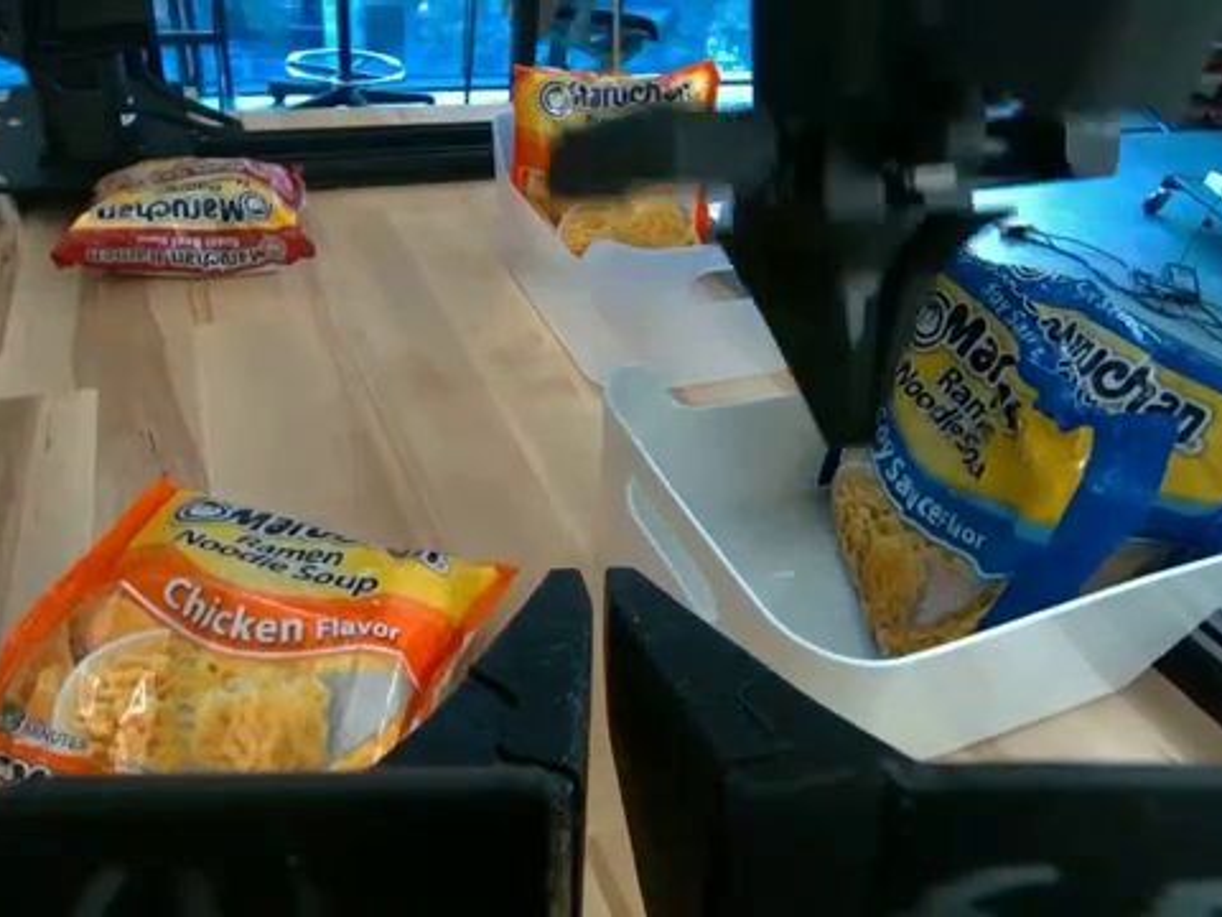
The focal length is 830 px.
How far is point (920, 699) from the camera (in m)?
0.221
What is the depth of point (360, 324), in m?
0.450
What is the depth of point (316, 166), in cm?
58.9
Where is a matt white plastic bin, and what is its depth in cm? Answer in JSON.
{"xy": [716, 500], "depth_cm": 34.5}
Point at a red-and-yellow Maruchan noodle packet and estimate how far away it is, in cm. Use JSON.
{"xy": [189, 217], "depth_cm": 45.9}
